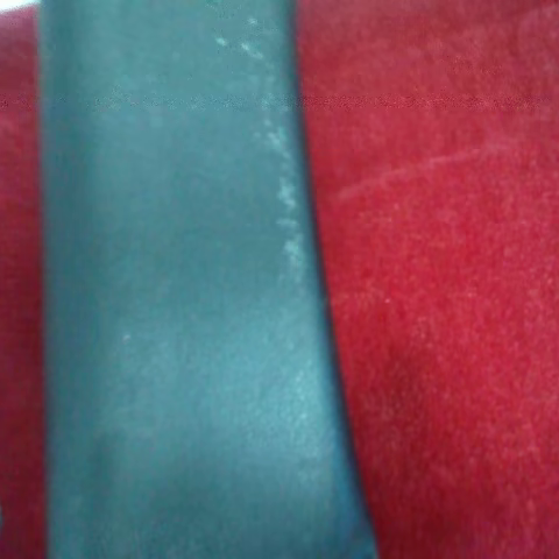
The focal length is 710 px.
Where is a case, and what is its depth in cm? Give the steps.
Position in the image: (177, 291)
Endpoints: (45, 282), (321, 277)
Size in the image = √((321 - 45)² + (282 - 277)²) = 276 px
True size ≈ 6.5 cm
Depth = focal length × true size / size in the image = 710 × 6.5 / 276 = 16.7 cm
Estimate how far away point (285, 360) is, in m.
0.161
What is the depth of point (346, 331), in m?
0.190
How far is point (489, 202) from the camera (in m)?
0.195
